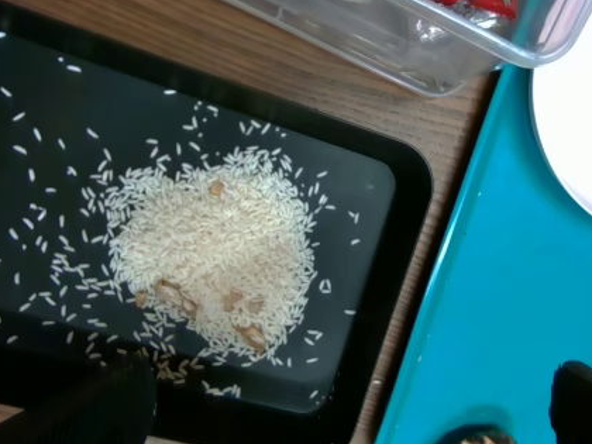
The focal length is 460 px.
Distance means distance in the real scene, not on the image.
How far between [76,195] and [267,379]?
0.15 meters

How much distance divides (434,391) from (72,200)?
24.6cm

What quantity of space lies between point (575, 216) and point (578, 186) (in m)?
0.02

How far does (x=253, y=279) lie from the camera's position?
27.7 centimetres

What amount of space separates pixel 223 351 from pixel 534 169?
22.5 cm

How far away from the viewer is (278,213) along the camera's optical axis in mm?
274

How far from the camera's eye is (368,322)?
27.8cm

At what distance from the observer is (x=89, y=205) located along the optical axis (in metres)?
0.27

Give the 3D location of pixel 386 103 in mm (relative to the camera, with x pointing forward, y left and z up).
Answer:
(274, -56, 72)

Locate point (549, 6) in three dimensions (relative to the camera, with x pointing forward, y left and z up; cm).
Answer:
(20.5, -12.2, 10.5)

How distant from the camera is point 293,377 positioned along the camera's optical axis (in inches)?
11.23

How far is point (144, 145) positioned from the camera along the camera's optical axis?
0.27 metres

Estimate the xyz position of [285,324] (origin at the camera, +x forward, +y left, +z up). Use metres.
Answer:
(0.281, 0.005, -0.062)

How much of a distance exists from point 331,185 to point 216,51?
3.98 inches

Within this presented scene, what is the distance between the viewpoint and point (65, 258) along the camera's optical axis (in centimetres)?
27.4

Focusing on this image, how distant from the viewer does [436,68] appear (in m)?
0.26

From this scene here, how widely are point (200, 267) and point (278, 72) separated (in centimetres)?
12.2

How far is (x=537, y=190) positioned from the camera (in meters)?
0.28
